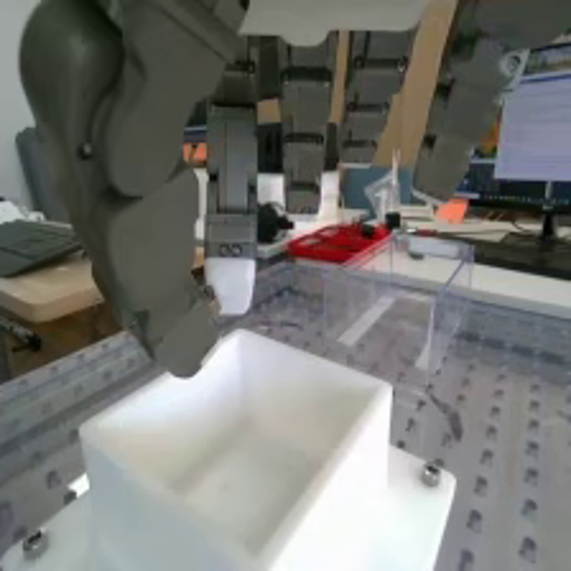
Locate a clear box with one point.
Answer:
[396, 299]

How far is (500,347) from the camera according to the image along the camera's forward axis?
0.355 meters

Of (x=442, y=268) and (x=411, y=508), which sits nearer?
(x=411, y=508)

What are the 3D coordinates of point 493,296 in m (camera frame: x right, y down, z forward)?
(0.407, 0.019, 0.692)

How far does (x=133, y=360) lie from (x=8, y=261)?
0.565 metres

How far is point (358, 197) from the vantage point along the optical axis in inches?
109.52

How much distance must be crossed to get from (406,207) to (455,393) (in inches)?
52.07

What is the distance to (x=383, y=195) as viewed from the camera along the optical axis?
4.080 ft

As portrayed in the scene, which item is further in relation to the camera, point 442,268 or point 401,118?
point 401,118

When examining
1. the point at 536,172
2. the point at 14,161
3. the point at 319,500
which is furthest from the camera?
the point at 14,161

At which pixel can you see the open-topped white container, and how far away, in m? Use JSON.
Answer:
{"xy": [335, 490], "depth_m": 0.136}

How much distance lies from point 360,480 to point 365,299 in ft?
0.598

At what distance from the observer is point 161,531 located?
0.130 metres

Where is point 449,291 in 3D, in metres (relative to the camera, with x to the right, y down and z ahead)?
(0.149, 0.005, 0.323)

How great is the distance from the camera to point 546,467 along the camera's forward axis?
22.2 cm

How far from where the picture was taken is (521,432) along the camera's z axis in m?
0.250

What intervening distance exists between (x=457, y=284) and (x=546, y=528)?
7.49 inches

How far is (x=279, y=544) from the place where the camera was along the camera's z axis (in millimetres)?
112

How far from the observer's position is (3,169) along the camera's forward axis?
7.531 feet
